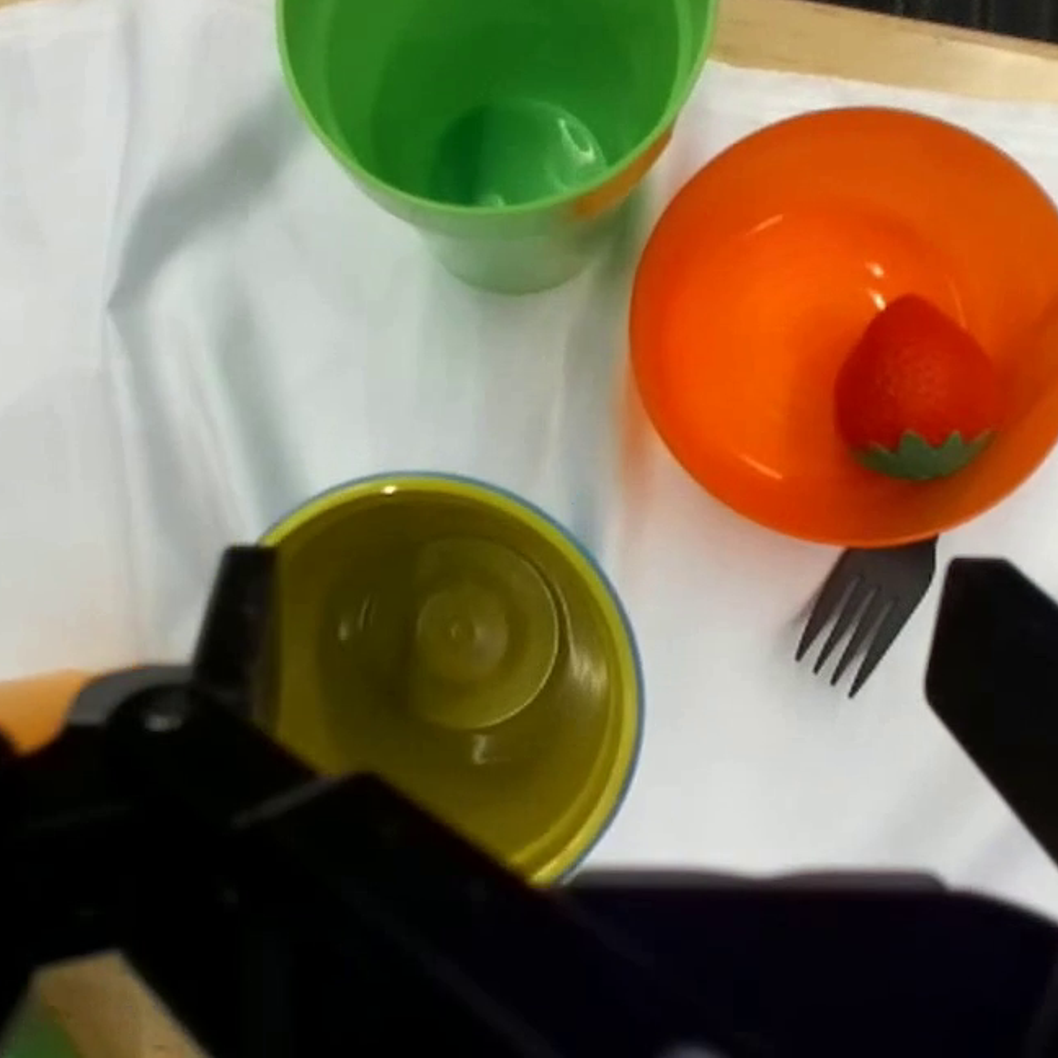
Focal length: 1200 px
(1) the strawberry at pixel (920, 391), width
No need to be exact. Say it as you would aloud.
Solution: four centimetres
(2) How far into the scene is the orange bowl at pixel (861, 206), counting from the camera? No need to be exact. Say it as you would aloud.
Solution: thirty-six centimetres
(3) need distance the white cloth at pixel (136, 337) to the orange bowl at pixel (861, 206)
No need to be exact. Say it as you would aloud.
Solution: twenty-three centimetres
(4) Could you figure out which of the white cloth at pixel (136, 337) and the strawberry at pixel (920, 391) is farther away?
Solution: the white cloth
